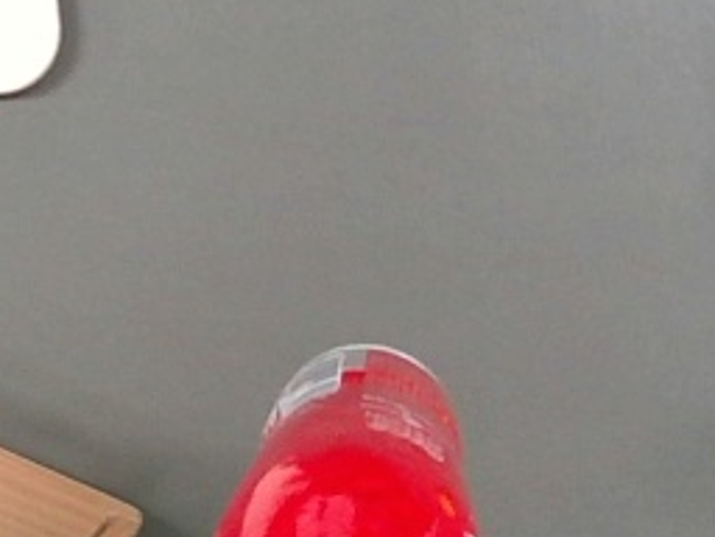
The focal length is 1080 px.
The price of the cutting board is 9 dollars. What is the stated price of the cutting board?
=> The stated price of the cutting board is 9 dollars.
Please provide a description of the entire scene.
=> A plain grey surface fills most of the view, and a glossy red object with a clear or silvery rim and pale printing extends up from the bottom edge. A wooden item with a rounded corner is partly visible at the lower left, and a white item with a rounded corner appears at the upper left.
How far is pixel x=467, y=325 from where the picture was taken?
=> 610 millimeters
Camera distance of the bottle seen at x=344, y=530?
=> 165 millimeters
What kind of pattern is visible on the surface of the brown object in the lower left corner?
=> Wood grain
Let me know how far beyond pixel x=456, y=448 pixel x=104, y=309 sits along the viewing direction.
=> 393 millimeters
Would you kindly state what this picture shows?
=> The picture shows a shiny red object, resembling a bottle or can, on a plain grey surface, with a wooden item and a white item partly visible at the left edge.
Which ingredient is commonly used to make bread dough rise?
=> Yeast
